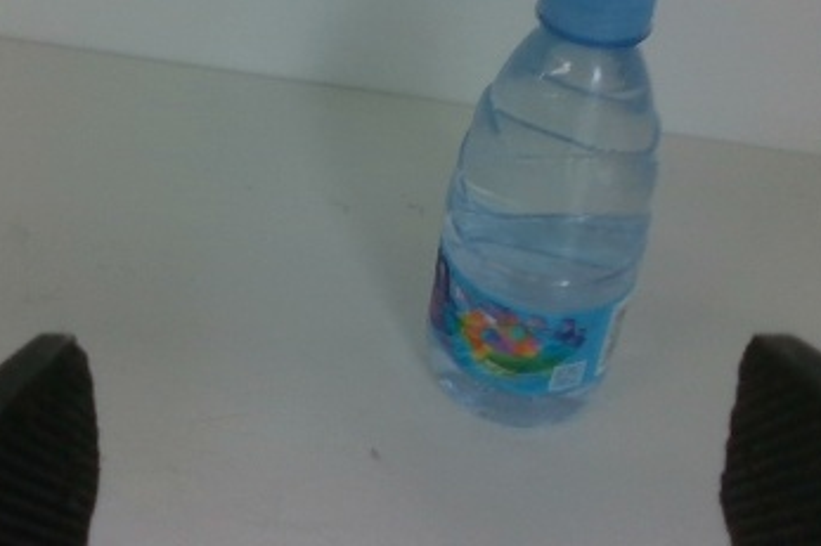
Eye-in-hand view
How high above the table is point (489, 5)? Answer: About 58mm
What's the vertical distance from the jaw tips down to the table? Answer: About 207mm
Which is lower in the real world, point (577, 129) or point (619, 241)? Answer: Point (619, 241)
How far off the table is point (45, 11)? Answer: About 18mm
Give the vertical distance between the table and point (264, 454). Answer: About 0mm
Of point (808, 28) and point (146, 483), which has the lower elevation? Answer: Point (146, 483)
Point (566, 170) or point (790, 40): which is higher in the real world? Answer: Point (566, 170)
